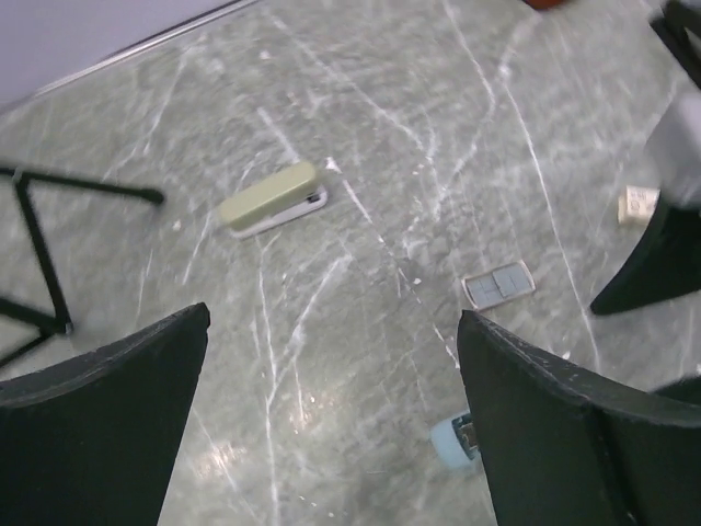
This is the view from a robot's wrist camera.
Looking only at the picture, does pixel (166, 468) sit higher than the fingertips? No.
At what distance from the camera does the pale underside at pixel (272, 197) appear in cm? 40.5 cm.
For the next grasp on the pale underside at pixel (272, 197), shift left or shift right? Left.
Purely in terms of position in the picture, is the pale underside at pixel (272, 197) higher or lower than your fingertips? Higher.
